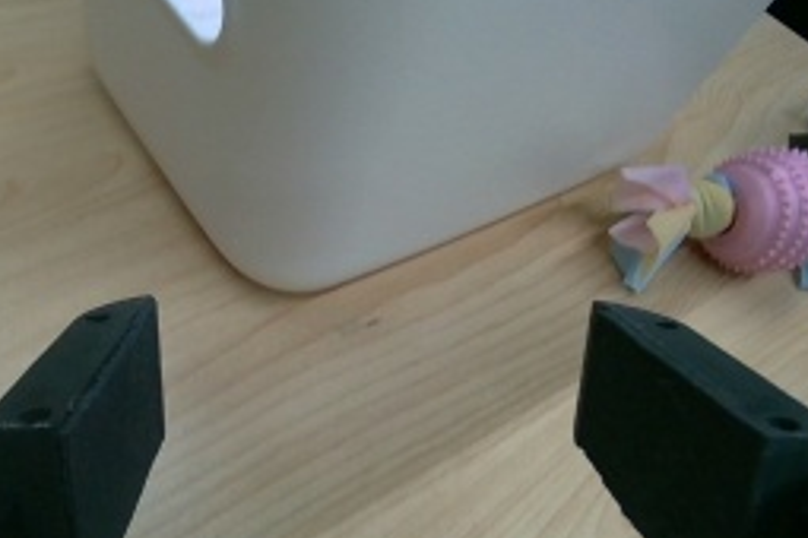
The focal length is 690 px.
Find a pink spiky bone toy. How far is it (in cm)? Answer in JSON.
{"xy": [765, 213], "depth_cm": 29.0}
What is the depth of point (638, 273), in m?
0.298
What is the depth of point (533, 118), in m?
0.241
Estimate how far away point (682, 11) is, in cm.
23.9
